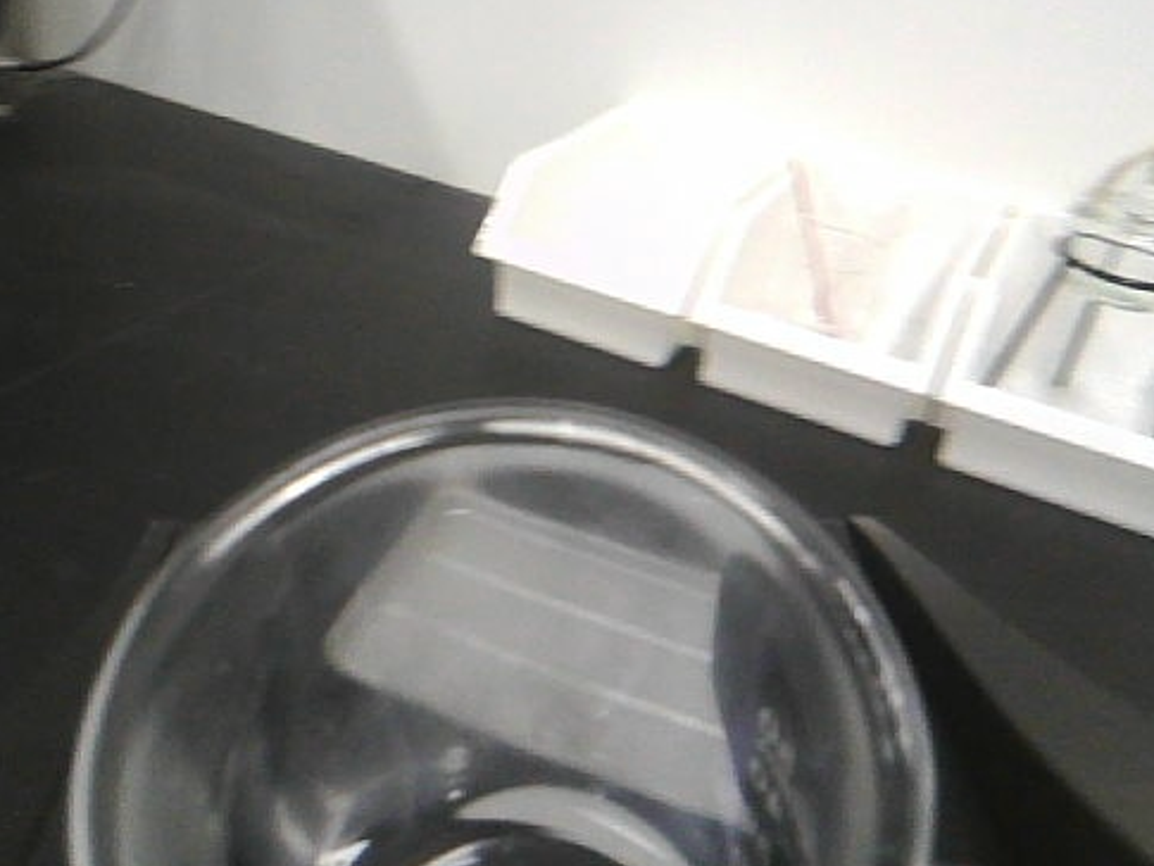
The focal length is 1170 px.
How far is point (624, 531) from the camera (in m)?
0.109
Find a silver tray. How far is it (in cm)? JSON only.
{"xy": [538, 631], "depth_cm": 11.2}
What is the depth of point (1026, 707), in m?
0.085
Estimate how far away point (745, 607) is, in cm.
10.5
